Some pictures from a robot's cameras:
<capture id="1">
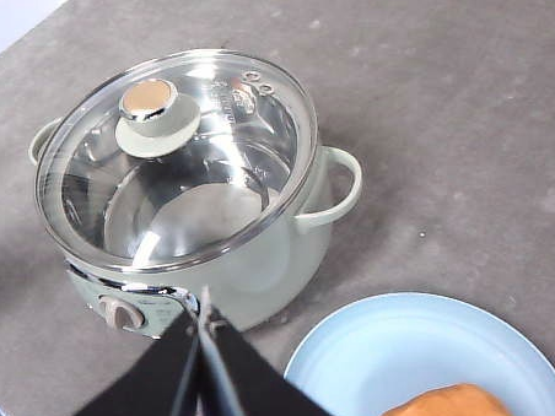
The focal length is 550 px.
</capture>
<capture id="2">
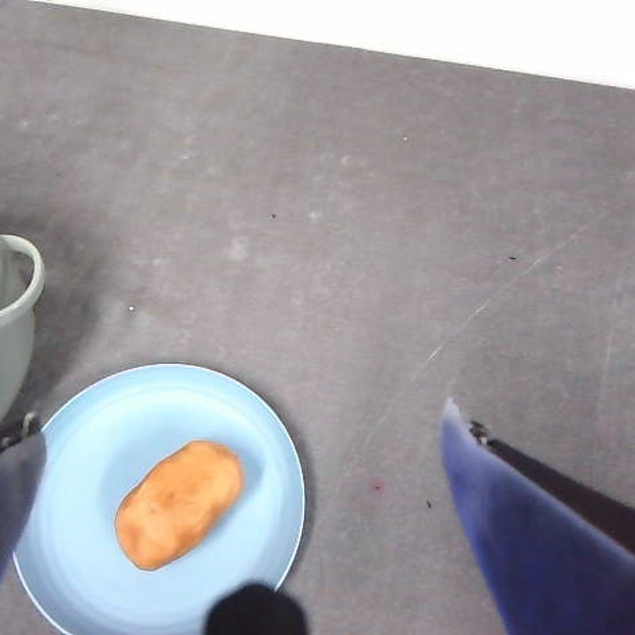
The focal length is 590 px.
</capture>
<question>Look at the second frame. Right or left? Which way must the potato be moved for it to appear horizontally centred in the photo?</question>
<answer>right</answer>
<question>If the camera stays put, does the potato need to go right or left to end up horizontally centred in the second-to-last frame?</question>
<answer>left</answer>
